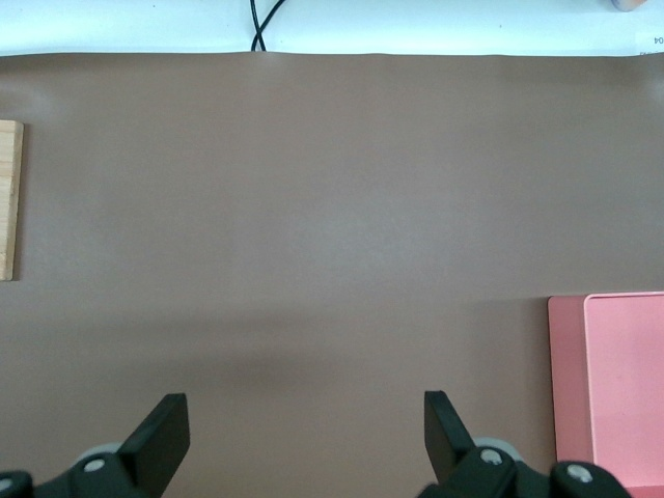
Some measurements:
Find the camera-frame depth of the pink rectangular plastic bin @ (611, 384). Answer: 635 mm
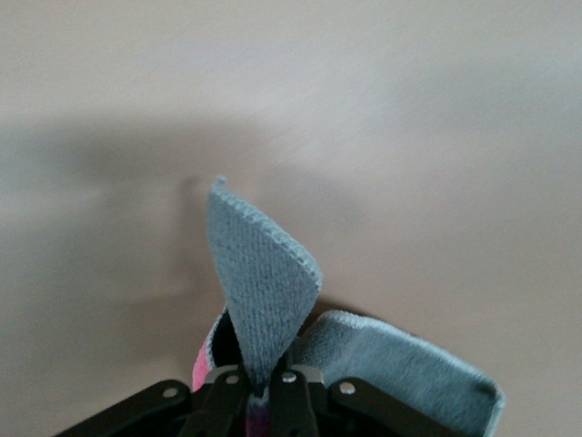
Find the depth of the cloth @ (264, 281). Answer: 125 mm
